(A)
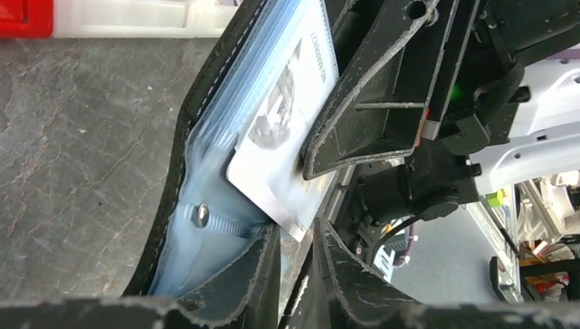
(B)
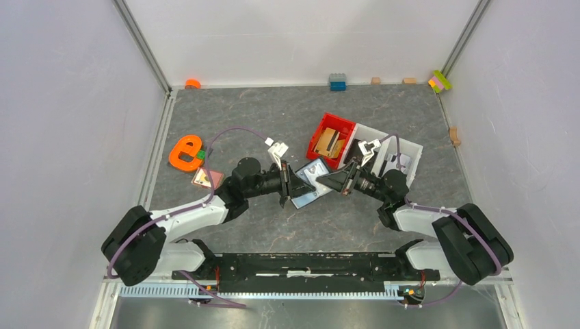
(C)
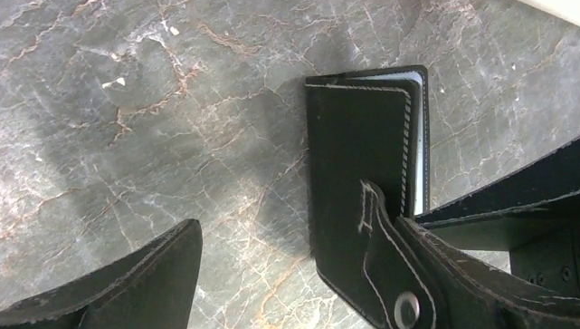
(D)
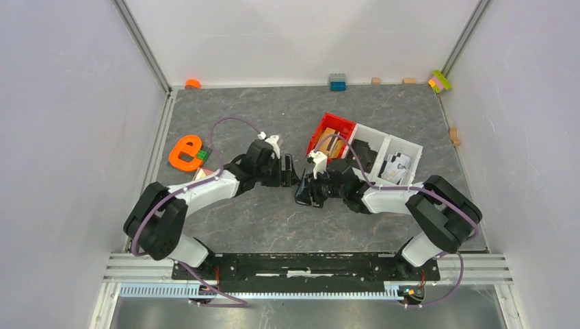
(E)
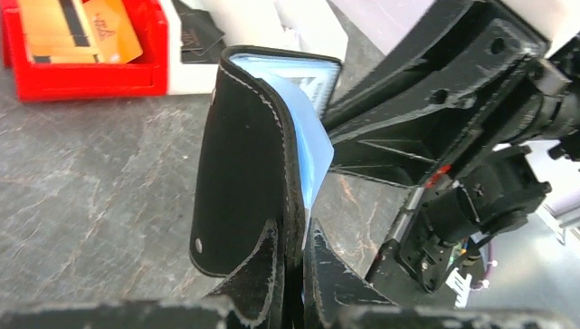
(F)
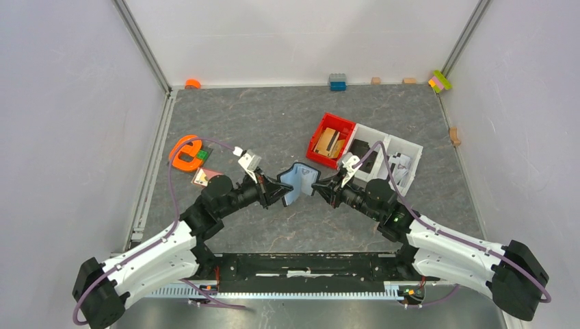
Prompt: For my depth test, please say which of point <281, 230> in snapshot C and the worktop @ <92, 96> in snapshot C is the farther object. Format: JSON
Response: {"value": "point <281, 230> in snapshot C"}

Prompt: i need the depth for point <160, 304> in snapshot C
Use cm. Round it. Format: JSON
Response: {"value_cm": 10}

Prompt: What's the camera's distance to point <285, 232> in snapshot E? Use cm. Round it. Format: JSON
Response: {"value_cm": 11}

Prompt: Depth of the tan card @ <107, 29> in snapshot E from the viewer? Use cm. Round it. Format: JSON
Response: {"value_cm": 39}

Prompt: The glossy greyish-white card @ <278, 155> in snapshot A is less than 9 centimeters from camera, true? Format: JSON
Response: {"value": false}

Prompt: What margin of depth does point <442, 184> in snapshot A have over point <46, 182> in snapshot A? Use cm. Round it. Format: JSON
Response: {"value_cm": 15}

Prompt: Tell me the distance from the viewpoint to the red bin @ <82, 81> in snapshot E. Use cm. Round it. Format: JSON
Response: {"value_cm": 33}

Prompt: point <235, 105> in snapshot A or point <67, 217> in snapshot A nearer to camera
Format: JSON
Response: {"value": "point <235, 105> in snapshot A"}

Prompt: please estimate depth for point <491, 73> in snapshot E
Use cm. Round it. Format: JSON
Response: {"value_cm": 17}

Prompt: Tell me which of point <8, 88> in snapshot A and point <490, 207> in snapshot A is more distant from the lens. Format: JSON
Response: {"value": "point <490, 207> in snapshot A"}

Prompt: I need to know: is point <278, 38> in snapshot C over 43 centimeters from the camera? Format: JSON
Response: {"value": false}

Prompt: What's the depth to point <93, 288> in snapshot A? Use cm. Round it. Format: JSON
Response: {"value_cm": 25}

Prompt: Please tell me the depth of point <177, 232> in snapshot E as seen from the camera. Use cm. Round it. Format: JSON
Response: {"value_cm": 34}

